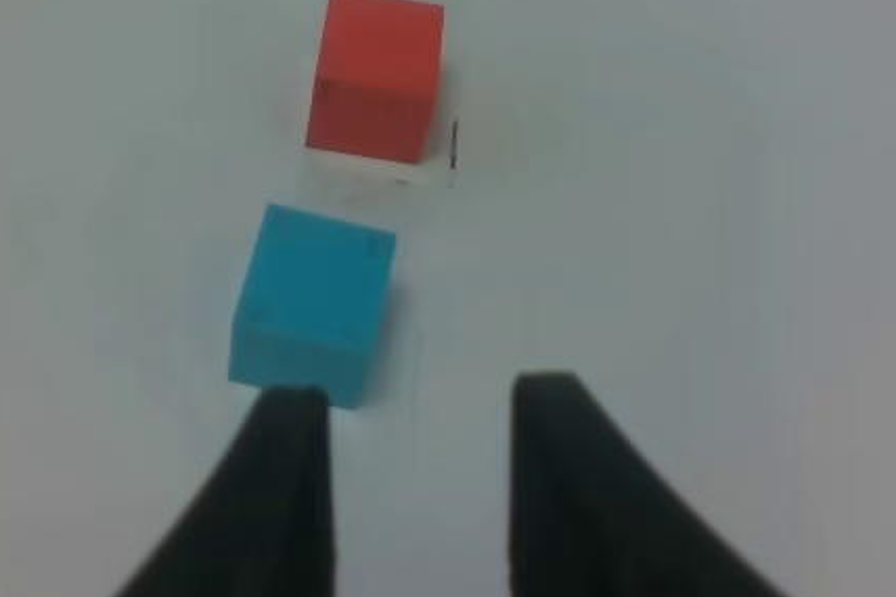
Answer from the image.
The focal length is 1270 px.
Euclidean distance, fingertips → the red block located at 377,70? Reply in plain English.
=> Roughly 0.292 m.
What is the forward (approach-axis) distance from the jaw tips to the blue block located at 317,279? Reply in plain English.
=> About 0.219 m along the axis.
